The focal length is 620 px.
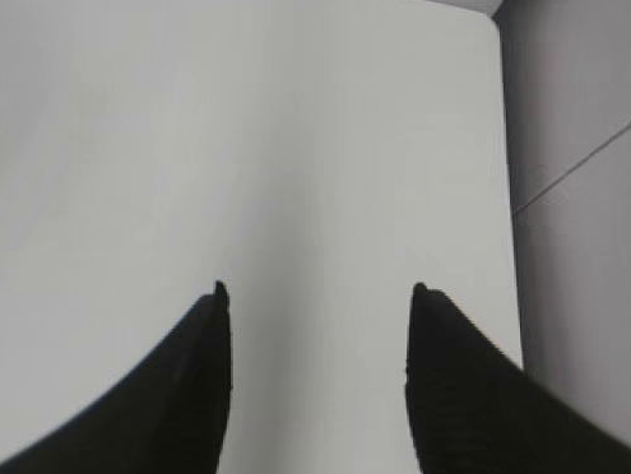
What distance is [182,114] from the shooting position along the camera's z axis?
0.572 m

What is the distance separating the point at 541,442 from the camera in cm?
7.3

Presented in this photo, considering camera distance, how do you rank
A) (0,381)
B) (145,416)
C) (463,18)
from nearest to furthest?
1. (145,416)
2. (0,381)
3. (463,18)

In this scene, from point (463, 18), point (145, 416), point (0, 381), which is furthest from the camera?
point (463, 18)

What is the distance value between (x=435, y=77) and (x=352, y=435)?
0.367m

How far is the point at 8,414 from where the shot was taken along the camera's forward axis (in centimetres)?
46.3

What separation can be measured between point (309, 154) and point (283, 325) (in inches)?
6.43

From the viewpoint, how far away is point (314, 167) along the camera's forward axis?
22.90 inches

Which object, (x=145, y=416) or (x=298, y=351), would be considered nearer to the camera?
(x=145, y=416)

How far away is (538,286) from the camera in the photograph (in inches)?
27.03

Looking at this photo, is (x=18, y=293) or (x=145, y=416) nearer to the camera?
(x=145, y=416)

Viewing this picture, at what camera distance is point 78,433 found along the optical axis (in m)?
0.076

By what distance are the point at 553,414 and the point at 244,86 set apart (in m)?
0.552

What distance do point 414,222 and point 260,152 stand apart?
0.518ft

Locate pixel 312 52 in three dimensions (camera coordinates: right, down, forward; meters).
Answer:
(-0.003, -0.187, 0.627)

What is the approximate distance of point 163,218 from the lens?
53.5 cm

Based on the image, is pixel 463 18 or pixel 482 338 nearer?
pixel 482 338

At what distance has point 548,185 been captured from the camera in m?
0.674

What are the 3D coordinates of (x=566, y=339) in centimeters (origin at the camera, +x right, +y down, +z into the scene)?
(25.3, 10.3, 63.6)

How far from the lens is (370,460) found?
19.79 inches

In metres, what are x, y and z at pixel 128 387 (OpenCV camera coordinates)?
(-0.025, 0.020, 0.086)

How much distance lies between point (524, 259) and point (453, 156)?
0.580ft

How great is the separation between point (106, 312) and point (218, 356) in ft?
1.386
